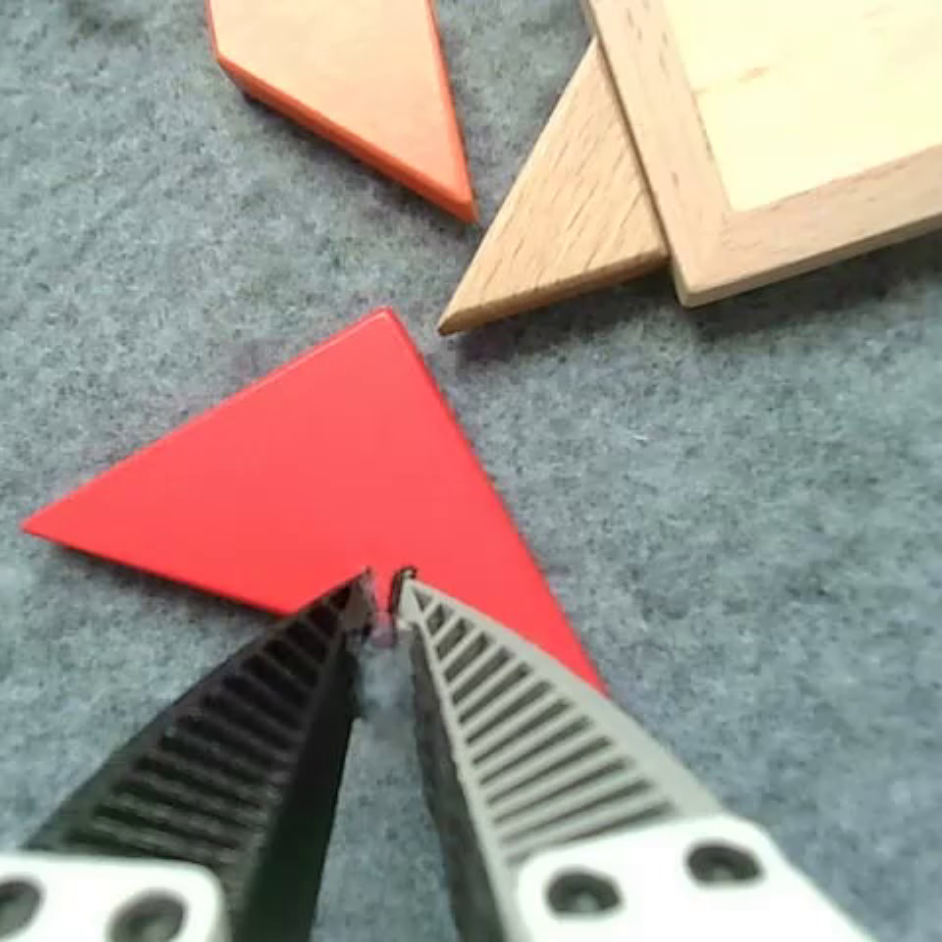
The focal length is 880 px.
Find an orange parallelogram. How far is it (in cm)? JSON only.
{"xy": [344, 79], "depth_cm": 13.4}
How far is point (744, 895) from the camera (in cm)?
6.9
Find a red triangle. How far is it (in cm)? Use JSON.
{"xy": [313, 473], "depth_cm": 13.1}
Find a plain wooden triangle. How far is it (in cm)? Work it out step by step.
Pixel: (564, 205)
Edges: (514, 185), (662, 266)
Span in pixels = √((662 − 514)² + (266 − 185)²) = 169 px
Actual span ≈ 2.4 cm
Distance from the camera = focal length × actual span / span in pixels = 880 × 2.4 / 169 = 12.5 cm
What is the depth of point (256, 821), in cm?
8.2
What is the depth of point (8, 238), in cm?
15.2
